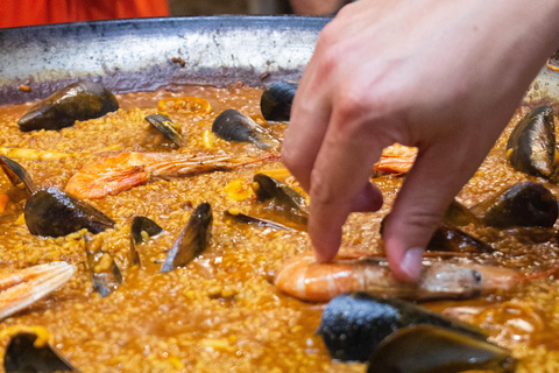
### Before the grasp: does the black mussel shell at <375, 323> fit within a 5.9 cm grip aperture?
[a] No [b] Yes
b

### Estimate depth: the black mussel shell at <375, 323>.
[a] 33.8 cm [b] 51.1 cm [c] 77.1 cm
a

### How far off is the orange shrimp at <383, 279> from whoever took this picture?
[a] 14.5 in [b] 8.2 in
a

